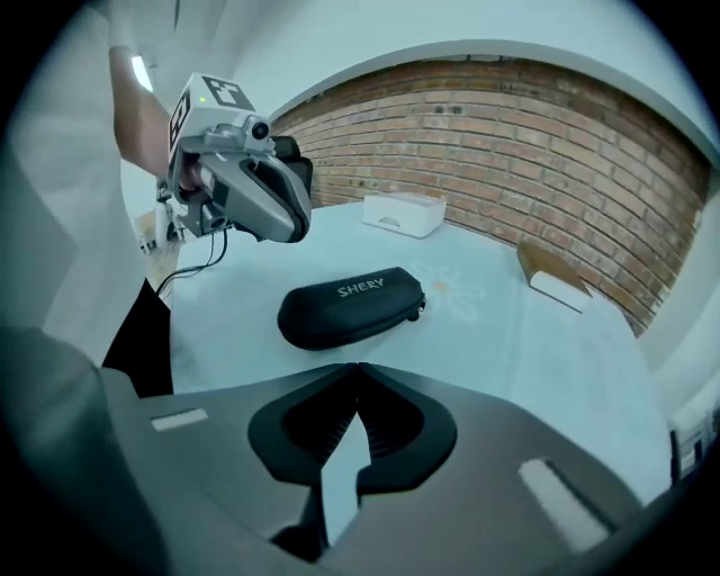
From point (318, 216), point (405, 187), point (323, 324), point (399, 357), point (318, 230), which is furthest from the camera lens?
point (405, 187)

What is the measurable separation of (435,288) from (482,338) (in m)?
0.104

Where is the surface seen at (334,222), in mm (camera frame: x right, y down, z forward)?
(-81, -193, 518)

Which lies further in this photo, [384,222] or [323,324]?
[384,222]

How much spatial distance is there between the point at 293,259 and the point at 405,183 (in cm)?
65.3

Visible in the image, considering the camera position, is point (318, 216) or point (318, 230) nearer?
point (318, 230)

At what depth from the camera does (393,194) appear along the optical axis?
1.892ft

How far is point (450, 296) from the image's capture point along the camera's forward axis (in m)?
0.244

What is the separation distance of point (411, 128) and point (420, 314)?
79.8cm

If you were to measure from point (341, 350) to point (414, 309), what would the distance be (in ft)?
0.290

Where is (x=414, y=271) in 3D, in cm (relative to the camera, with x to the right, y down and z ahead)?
(9.8, -2.0, 29.9)

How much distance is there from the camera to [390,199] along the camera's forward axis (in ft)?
1.401

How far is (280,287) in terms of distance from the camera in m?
0.245

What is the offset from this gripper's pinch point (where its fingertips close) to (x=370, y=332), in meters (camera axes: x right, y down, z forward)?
(0.017, -0.008, 0.046)

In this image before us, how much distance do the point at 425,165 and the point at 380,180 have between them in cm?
24.4

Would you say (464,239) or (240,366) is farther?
(464,239)

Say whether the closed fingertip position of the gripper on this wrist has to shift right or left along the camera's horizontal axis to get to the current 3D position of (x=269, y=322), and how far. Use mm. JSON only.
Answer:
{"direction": "left", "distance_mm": 104}

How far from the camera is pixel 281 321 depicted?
14.5 centimetres

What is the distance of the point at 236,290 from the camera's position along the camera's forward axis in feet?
0.763

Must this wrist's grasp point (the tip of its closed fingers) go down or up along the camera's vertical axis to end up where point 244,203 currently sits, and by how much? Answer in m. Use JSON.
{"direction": "up", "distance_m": 0.110}

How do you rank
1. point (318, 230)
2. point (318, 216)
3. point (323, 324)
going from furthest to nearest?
point (318, 216)
point (318, 230)
point (323, 324)

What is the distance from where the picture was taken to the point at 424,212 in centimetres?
39.6

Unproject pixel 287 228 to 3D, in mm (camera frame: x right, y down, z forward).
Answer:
(-52, -39, 113)

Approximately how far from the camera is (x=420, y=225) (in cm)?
41.7

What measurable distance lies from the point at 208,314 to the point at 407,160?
2.804ft

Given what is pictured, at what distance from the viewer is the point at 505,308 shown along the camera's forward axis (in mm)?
223

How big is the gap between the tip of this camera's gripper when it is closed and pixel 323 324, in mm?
44
